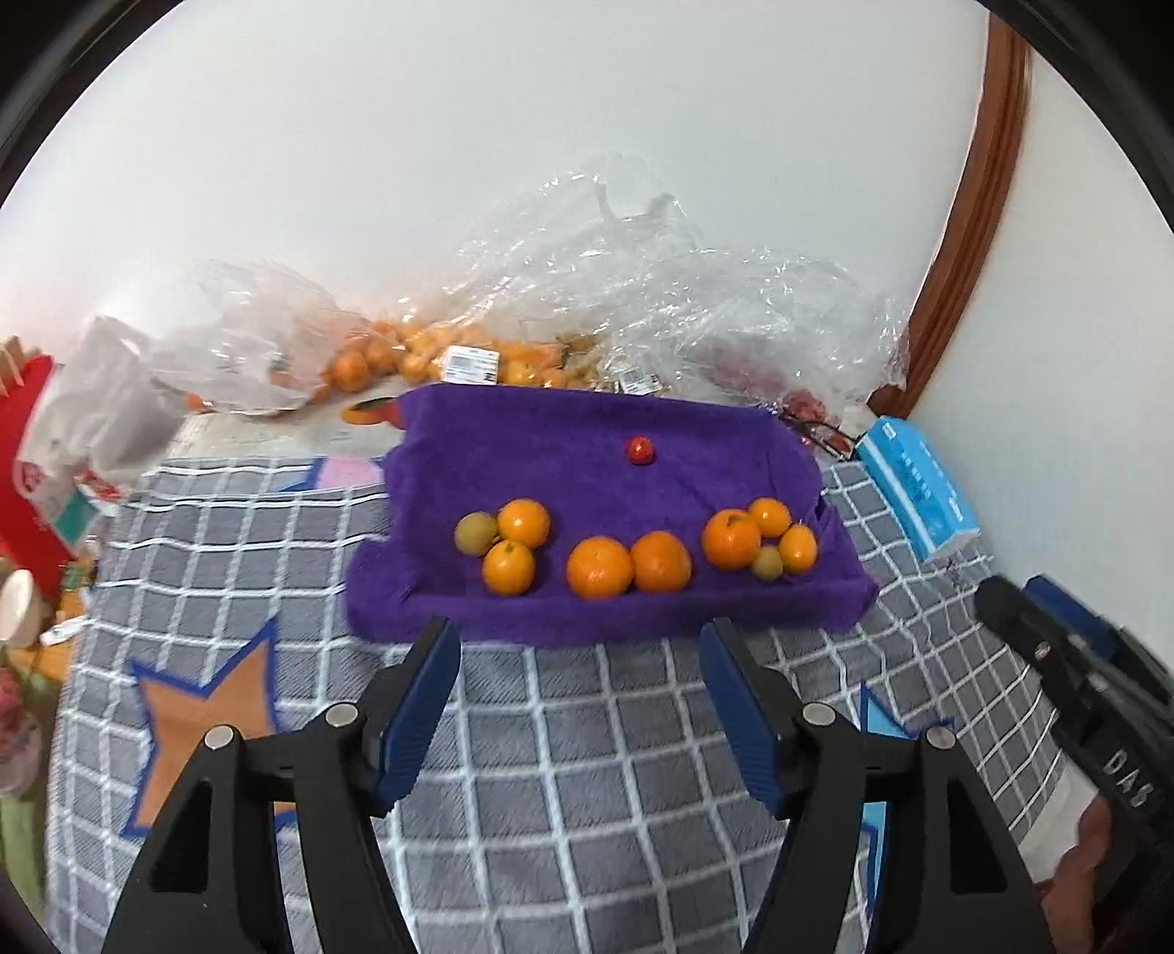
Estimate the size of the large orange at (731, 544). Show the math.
Physical size: about 4.3 cm
Edge pixels: (731, 509), (731, 570)
Size in the image = 570 - 509 = 61 px
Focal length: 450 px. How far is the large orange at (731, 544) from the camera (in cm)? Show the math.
Distance from the camera = focal length * physical size / size in the image = 450 * 4.3 / 61 = 31.7 cm
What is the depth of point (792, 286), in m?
0.29
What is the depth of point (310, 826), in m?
0.04
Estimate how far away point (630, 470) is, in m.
0.37
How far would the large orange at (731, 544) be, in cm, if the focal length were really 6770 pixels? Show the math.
Distance from the camera = focal length * physical size / size in the image = 6770 * 4.3 / 61 = 477.2 cm
